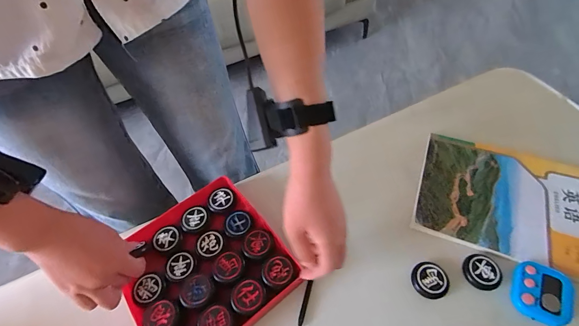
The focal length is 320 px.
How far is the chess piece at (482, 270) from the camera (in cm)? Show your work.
Opposite edges: (462, 272), (501, 272)
True size ≈ 5.0 cm
Apparent size = 501 - 462 = 39 px
Depth = focal length · true size / apparent size = 320 · 5.0 / 39 = 41.0 cm
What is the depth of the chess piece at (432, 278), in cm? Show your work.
Opposite edges: (410, 280), (449, 280)
True size ≈ 4.9 cm
Apparent size = 449 - 410 = 39 px
Depth = focal length · true size / apparent size = 320 · 4.9 / 39 = 40.2 cm
